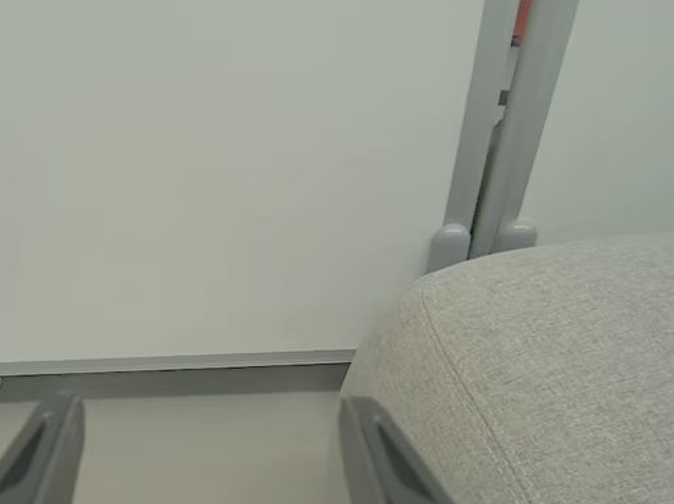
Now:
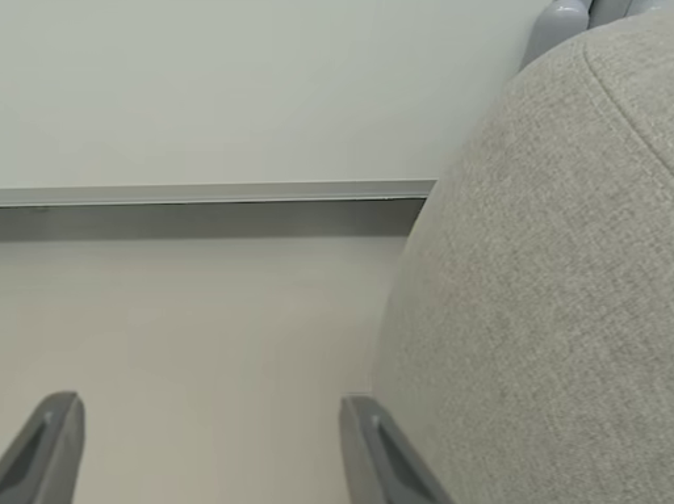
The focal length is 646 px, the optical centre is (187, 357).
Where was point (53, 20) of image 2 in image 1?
[84, 243]
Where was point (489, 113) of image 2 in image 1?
[375, 321]
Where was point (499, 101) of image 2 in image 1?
[380, 314]
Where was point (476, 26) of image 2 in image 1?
[389, 242]
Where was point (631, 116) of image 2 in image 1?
[437, 332]
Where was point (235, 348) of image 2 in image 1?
[225, 484]
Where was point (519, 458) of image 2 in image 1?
out of view
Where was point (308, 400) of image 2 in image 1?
out of view
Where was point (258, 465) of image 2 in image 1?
out of view
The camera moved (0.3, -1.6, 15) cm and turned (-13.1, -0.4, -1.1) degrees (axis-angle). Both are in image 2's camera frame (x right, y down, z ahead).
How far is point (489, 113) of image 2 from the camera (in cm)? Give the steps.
In image 1: (375, 321)
Lens distortion: small
With the camera's turn undone = (375, 321) rotated by (13.1, 0.4, 1.1) degrees = (390, 172)
Disparity in x = 390 − 489 = -99 px
Pixels from centre = 390 − 187 = 203 px
Depth = (focal length × move right − pixels from centre × move ahead) / disparity = (646 × 0.3 − 203 × 15) / (-99) = (193.8 − 3045) / (-99) = -2851.2 / (-99) = 28.8 cm
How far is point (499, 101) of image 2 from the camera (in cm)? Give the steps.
In image 1: (380, 314)
Lens distortion: small
With the camera's turn undone = (380, 314) rotated by (13.1, 0.4, 1.1) degrees = (395, 164)
Disparity in x = 395 − 499 = -104 px
Pixels from centre = 395 − 187 = 208 px
Depth = (focal length × move right − pixels from centre × move ahead) / disparity = (646 × 0.3 − 208 × 15) / (-104) = (193.8 − 3120) / (-104) = -2926.2 / (-104) = 28.1 cm
